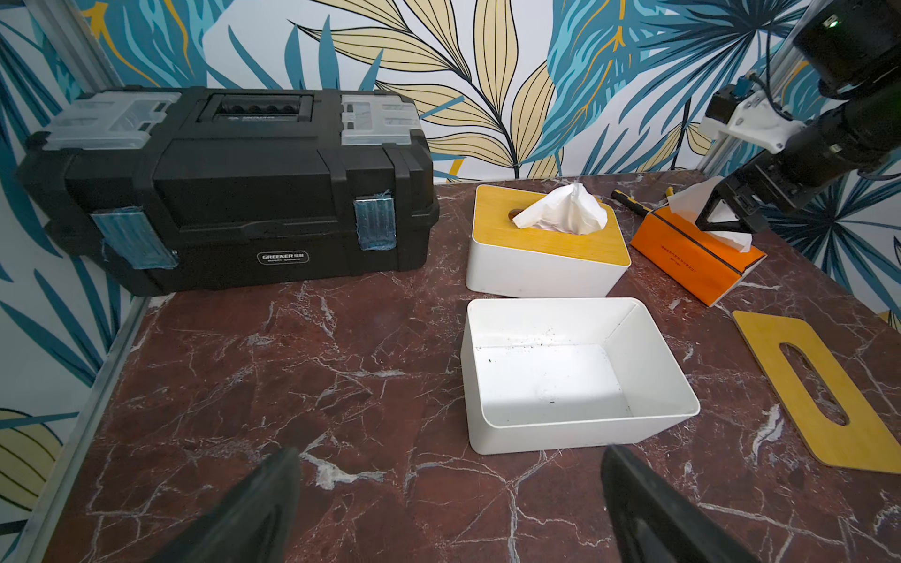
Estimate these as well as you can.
Which way the white tissue box at pixel (574, 378) moves to reach the toolbox at pixel (204, 188), left or right in the image: left.
Toward the toolbox at pixel (204, 188), the white tissue box at pixel (574, 378) must move in the image in this vertical direction: up.
